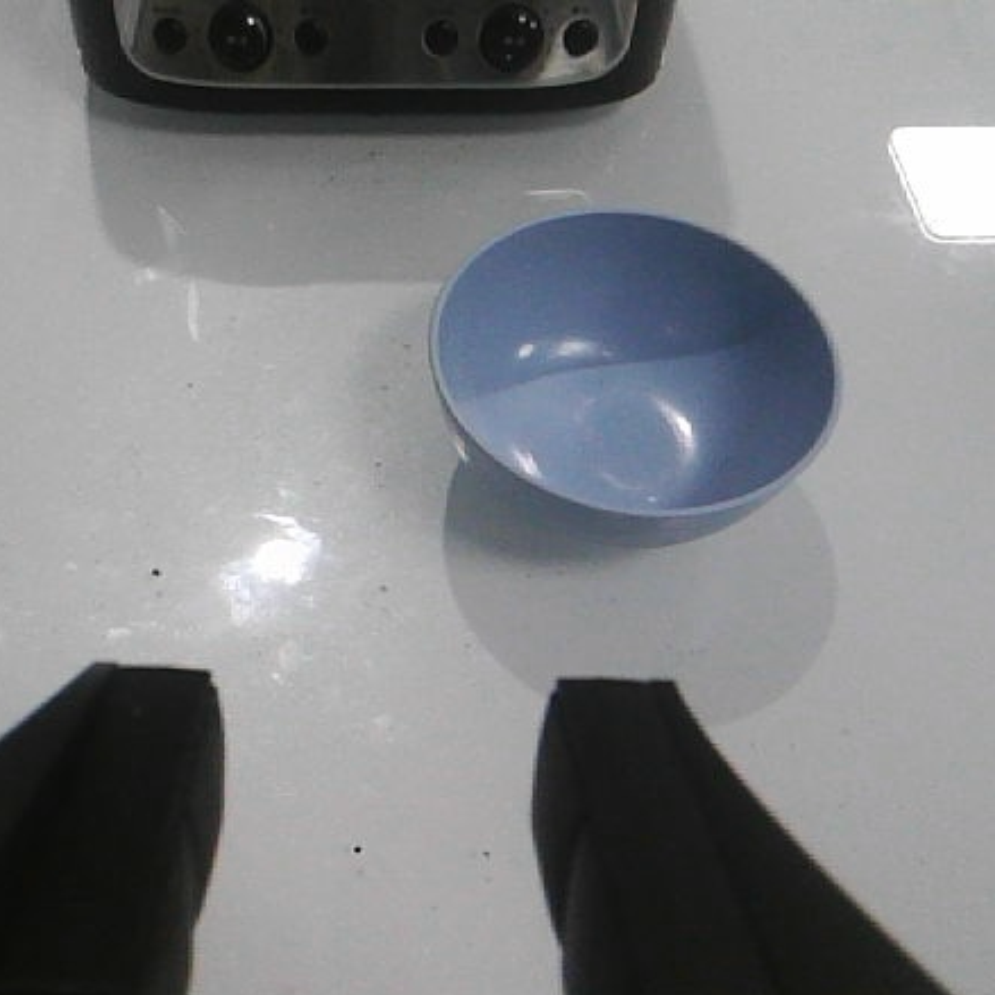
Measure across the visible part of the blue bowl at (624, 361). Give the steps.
Actual size ≈ 13.2 cm
Edges: (456, 274), (807, 460)
Size in the image = sqrt((807 - 456)^2 + (460 - 274)^2) = 397 px
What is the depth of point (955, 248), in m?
0.475
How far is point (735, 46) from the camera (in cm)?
55.2
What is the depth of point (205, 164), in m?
0.494
